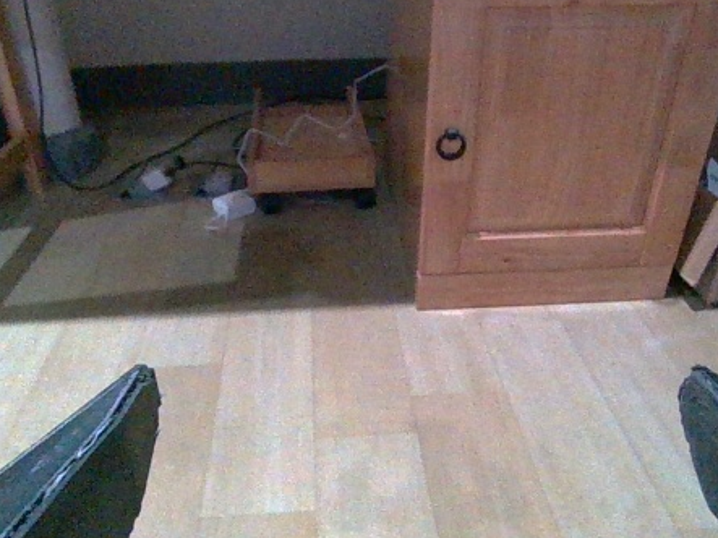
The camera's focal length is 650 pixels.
**Question:** If I'm looking through this camera, how far away is pixel column 402, row 303? (Unit: inches) Number only.
**Answer:** 40.9

**Question:** Tell me which of pixel column 49, row 196 and pixel column 592, row 339 is more distant from the lens.
**Answer:** pixel column 49, row 196

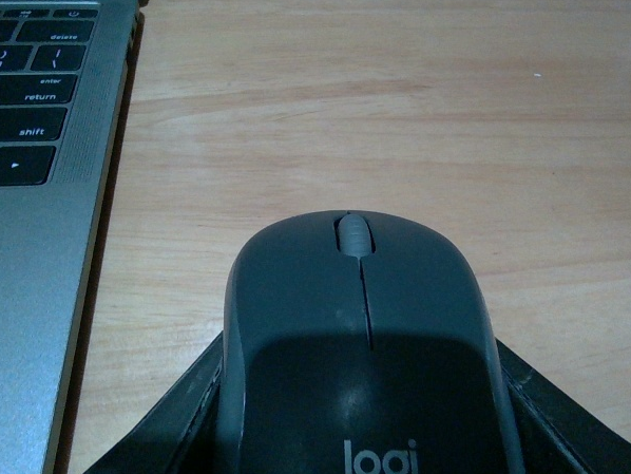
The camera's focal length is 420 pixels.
**Question:** If I'm looking through this camera, how far away is pixel column 356, row 347? (Unit: inches) Number only.
**Answer:** 2.9

**Question:** Tell me which of pixel column 569, row 106 and pixel column 71, row 74 is more distant from the lens.
**Answer:** pixel column 569, row 106

